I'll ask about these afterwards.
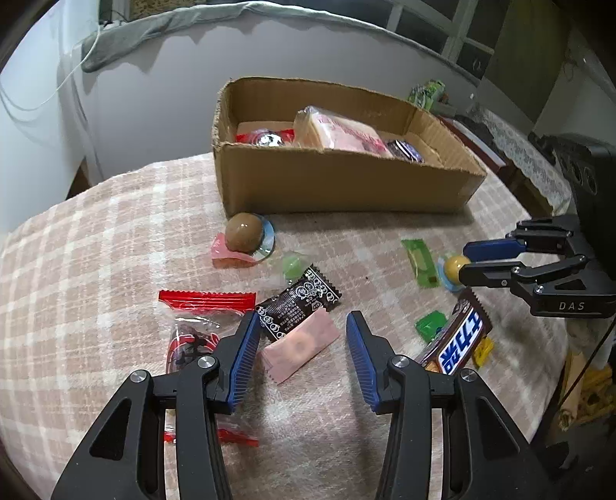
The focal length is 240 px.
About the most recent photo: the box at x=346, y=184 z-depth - 16.3cm
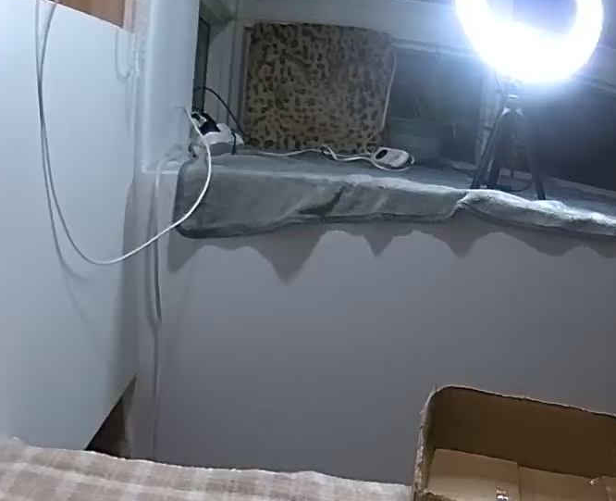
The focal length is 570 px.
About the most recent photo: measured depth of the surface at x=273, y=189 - 79.5cm
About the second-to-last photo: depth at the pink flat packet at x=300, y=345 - 12.7cm
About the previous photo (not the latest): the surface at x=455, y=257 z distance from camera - 17.2cm
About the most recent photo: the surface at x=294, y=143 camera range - 140.2cm
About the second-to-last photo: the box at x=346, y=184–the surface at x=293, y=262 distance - 6.8cm
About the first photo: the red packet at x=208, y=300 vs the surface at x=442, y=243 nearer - The red packet at x=208, y=300
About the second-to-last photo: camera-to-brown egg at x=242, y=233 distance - 15.2cm
